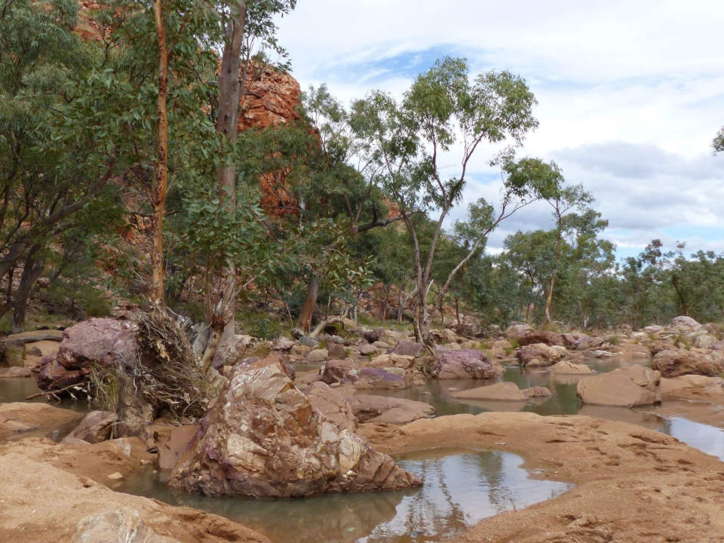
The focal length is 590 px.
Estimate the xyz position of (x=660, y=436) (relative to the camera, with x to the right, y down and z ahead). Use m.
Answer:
(3.69, 2.05, 7.63)

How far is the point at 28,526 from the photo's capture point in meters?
3.48

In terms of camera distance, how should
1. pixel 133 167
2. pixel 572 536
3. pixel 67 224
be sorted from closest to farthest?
pixel 572 536, pixel 133 167, pixel 67 224

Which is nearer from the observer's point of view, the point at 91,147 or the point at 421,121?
the point at 91,147

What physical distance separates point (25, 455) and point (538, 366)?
1855cm

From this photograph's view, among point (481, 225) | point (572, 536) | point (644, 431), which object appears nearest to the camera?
point (572, 536)

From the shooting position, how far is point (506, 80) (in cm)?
2211

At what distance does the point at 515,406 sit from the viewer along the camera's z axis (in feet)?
38.5

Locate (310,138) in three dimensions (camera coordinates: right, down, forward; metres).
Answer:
(-2.54, -6.48, 28.45)

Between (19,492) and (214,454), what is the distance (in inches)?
79.0

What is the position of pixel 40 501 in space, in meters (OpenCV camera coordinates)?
(-2.21, 1.58, 3.86)

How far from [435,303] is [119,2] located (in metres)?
14.5

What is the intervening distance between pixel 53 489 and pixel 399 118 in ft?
69.0

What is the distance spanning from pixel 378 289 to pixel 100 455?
5220cm

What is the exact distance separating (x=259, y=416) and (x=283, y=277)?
21.5m

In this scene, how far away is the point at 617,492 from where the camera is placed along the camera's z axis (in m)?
5.15

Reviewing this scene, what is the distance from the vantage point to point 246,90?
18.6 m

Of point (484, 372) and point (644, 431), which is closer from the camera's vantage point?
point (644, 431)

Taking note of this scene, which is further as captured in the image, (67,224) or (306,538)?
(67,224)

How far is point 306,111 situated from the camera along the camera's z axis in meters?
29.0

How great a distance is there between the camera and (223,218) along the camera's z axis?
7.93 meters

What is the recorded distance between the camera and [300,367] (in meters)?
19.5

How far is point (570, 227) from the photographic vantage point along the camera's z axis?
4729 cm
